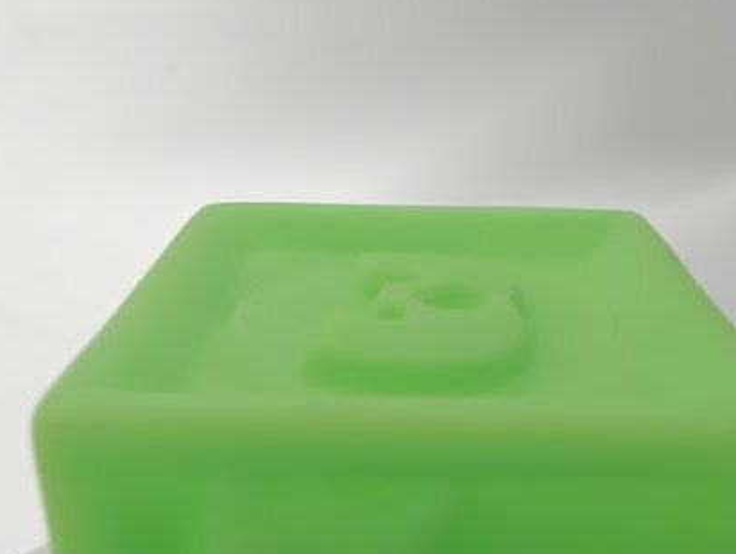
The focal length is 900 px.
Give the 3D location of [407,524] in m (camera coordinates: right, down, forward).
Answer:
(0.003, 0.020, 0.074)

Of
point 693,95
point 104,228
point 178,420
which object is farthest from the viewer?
point 104,228

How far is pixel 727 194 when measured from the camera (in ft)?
0.746

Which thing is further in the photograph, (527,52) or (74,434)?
(527,52)

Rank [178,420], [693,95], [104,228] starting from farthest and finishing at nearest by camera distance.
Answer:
[104,228] > [693,95] > [178,420]

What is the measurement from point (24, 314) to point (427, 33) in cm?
13.2

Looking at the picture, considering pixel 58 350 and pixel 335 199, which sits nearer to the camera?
pixel 335 199

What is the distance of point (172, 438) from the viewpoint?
2.87 inches

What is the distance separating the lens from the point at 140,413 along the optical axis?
2.89 inches

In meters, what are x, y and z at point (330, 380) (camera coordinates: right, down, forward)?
(-0.003, 0.009, 0.078)

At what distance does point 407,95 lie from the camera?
0.742 ft

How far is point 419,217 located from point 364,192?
0.409 feet

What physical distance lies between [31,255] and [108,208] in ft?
0.082

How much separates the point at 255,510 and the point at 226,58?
6.75 inches

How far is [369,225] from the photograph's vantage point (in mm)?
110

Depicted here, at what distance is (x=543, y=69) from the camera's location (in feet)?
0.726

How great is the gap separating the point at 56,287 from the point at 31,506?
6.9 centimetres

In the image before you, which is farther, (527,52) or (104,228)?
(104,228)

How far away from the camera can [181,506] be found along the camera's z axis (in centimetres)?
7.5

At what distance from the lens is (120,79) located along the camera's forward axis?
0.231 meters

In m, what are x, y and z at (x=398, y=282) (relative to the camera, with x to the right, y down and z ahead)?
(0.003, 0.001, 0.094)

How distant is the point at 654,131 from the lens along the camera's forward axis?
0.735ft
